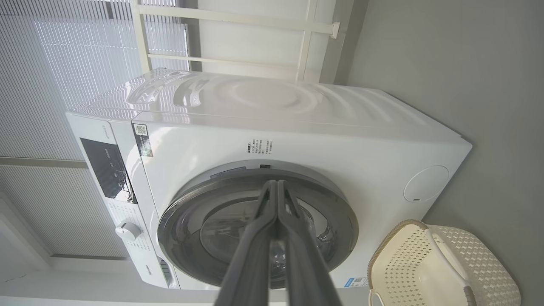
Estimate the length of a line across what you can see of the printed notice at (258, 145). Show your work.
Actual size ≈ 4.8 cm
Edges: (247, 145), (272, 147)
Size in the image = √((272 − 247)² + (147 − 145)²) = 25 px
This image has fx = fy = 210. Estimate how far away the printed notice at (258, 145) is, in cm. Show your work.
Distance = focal length × actual size ÷ size in the image = 210 × 4.8 ÷ 25 = 40.3 cm
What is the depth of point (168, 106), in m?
0.424
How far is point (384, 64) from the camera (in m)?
0.756
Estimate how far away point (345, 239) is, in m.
0.470
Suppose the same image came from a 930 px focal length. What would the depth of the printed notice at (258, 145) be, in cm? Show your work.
Distance = focal length × actual size ÷ size in the image = 930 × 4.8 ÷ 25 = 178.6 cm
